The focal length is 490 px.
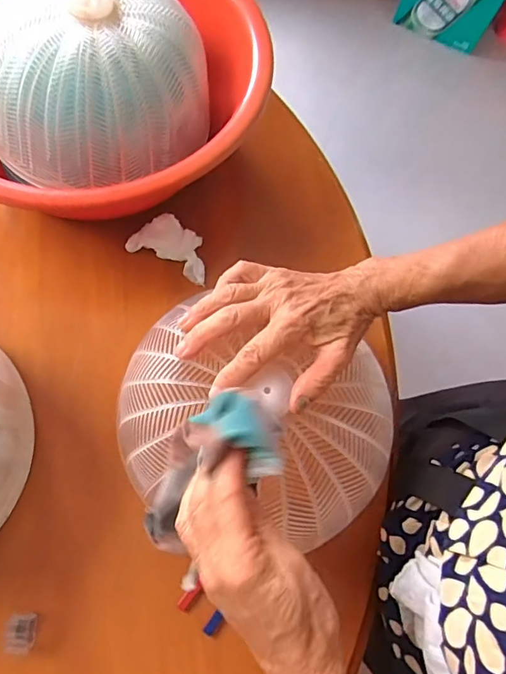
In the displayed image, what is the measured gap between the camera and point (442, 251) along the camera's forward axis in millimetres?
392

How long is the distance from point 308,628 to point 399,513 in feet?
0.579

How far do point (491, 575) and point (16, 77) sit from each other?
1.664 ft

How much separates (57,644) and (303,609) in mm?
248

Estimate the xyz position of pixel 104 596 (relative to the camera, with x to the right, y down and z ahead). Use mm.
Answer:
(-131, 222, 404)

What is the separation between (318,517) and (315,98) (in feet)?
5.311

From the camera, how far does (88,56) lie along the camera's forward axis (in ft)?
1.339

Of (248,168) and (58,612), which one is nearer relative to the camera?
(58,612)

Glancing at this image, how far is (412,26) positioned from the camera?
5.616 ft

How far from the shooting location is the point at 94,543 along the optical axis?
1.353ft

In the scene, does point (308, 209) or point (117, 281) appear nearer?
point (117, 281)

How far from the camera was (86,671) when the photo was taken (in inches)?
15.16

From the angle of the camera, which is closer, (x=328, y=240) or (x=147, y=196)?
(x=147, y=196)

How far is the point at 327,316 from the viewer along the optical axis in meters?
0.374

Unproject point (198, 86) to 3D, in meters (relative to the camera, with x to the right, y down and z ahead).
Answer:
(-0.058, -0.248, 0.475)

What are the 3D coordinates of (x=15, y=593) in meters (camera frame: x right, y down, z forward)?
(-0.206, 0.220, 0.392)

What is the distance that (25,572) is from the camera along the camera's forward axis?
39.7 centimetres

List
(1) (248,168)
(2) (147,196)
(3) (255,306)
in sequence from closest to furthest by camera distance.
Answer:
1. (3) (255,306)
2. (2) (147,196)
3. (1) (248,168)

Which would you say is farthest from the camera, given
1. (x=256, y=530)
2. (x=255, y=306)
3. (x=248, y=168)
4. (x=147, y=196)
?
(x=248, y=168)

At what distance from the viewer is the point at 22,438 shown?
15.88 inches

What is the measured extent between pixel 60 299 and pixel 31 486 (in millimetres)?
189

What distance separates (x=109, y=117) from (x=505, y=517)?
16.91 inches

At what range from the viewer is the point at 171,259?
523mm
